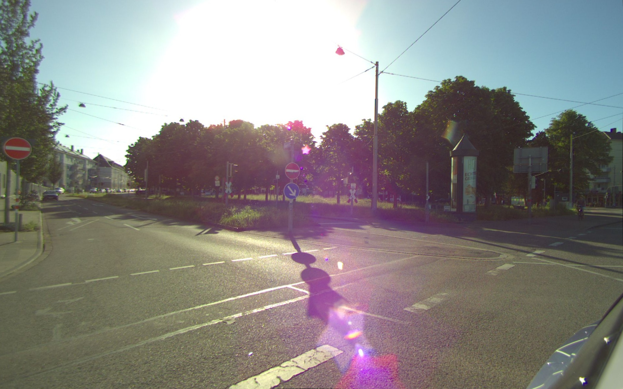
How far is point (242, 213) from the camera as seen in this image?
1487 centimetres

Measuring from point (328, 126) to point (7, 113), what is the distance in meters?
27.9

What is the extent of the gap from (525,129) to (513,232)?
81.3ft

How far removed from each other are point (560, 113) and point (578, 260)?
2322 inches

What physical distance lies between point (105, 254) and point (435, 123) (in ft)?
96.2

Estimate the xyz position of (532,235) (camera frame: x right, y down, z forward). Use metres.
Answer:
(8.84, 1.71, 12.64)

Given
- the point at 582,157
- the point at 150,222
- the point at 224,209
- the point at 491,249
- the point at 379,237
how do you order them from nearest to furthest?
the point at 491,249
the point at 379,237
the point at 150,222
the point at 224,209
the point at 582,157

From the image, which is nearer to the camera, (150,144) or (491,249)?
(491,249)

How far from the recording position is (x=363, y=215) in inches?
868

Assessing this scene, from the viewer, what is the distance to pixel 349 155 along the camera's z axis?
28682mm

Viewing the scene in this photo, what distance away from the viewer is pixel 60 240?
10.0m

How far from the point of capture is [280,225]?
14274 mm

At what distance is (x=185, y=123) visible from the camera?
5066 cm

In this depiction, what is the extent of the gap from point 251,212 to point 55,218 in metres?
11.5

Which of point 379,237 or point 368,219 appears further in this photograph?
point 368,219

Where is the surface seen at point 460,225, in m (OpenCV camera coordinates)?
(8.38, 1.82, 17.59)

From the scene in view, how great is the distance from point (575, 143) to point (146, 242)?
5908 centimetres

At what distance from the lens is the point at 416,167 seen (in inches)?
1479

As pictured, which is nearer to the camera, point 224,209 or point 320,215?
point 224,209

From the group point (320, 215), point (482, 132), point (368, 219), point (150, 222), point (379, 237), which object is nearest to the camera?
point (379, 237)

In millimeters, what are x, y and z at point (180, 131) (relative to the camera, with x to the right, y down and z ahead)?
(-19563, -8838, 49879)

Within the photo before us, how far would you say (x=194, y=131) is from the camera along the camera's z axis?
1942 inches

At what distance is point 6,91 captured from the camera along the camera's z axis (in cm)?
1169
